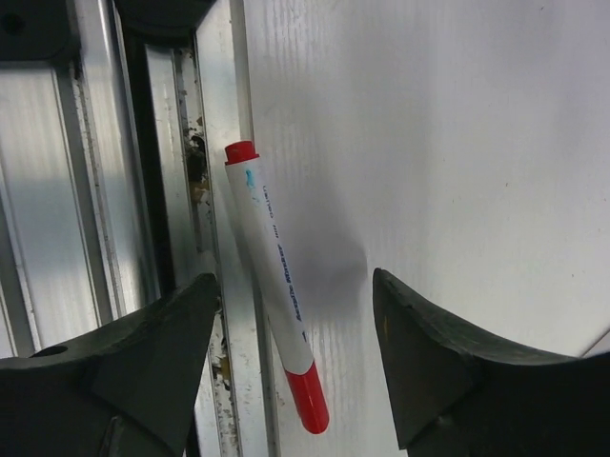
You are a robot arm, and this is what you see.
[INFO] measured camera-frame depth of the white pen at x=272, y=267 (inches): 5.7
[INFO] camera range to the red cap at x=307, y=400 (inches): 6.1
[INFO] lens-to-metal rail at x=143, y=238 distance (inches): 5.5
